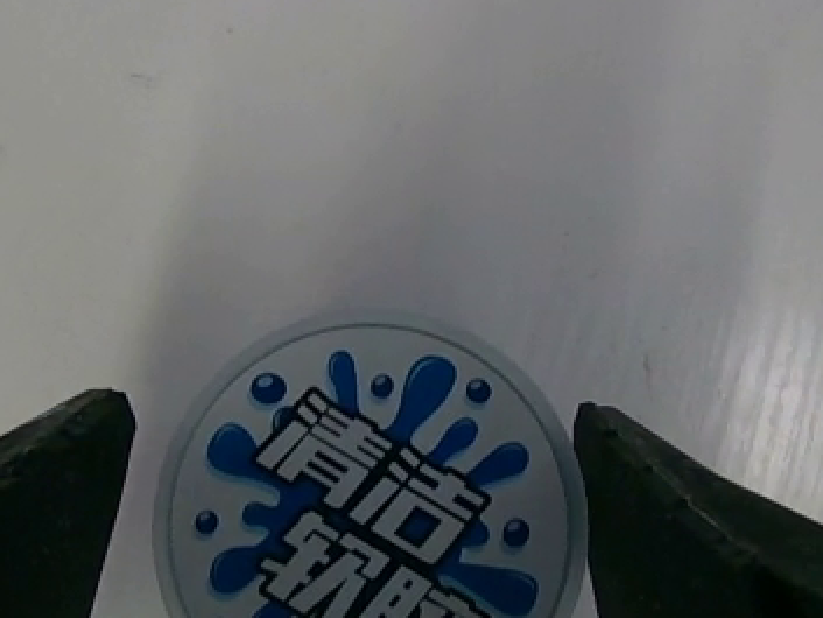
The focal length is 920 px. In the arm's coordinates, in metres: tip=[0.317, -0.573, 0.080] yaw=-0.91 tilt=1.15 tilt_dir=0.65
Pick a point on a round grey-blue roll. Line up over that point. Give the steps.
Round grey-blue roll: pixel (367, 532)
Where the gripper would land: (345, 420)
Offset right in the picture ≈ 0.003 m
Offset up in the picture ≈ -0.019 m
Picture right, in the arm's axes = (cos(yaw), sin(yaw)) = (cos(-0.91), sin(-0.91)) = (0.614, -0.790)
Picture up, in the arm's axes = (-sin(yaw), cos(yaw)) = (0.790, 0.614)
Move = offset right × picture right + offset up × picture up = 0.003 × (0.614, -0.790) + (-0.019) × (0.790, 0.614) = (-0.013, -0.014) m
Target = tip + move = (0.317, -0.573) + (-0.013, -0.014) = (0.304, -0.587) m
Distance to move = √((-0.013)² + (-0.014)²) = 0.019 m
Lined up already (within 0.02 m)? 0.019 < 0.02, so yes
